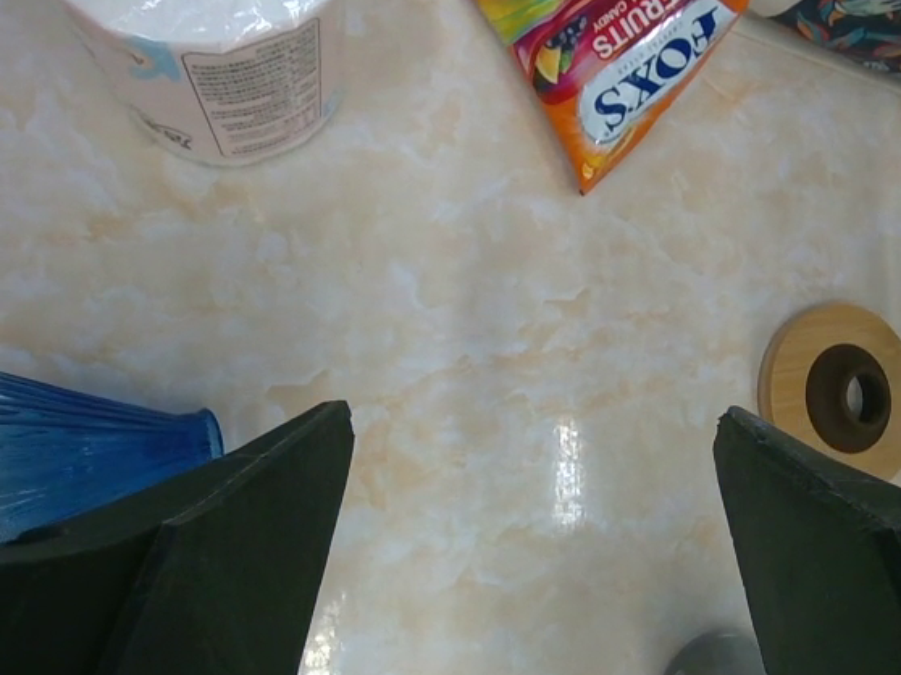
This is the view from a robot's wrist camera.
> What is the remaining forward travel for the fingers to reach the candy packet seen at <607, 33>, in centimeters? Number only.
24.0
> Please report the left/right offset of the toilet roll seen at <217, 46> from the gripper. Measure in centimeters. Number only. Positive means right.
-10.6
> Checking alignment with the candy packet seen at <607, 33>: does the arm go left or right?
right
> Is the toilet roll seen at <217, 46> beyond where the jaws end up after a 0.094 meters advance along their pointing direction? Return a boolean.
True
